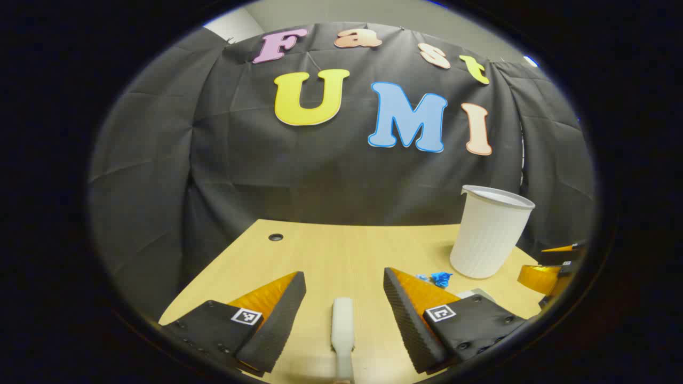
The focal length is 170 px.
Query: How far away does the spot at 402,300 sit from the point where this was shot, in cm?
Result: The spot at 402,300 sits about 8.5cm away.
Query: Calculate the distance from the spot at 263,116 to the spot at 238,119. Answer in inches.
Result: Somewhere around 5.2in.
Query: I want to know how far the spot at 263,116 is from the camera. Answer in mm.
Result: That's 601mm.
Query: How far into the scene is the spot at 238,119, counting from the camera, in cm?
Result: I'd estimate 59.5cm.
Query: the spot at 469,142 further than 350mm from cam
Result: Yes
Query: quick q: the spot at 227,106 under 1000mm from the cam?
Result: Yes
